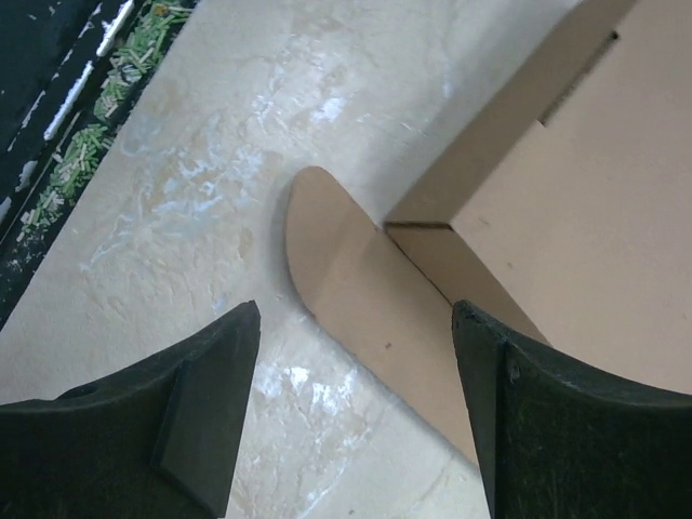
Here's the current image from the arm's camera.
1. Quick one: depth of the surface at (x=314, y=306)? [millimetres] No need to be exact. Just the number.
214
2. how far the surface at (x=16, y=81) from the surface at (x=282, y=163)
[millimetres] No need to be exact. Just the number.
106
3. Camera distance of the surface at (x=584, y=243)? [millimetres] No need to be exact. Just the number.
189
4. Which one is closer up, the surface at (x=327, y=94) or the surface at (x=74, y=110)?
surface at (x=74, y=110)
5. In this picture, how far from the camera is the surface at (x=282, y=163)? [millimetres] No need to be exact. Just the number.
203
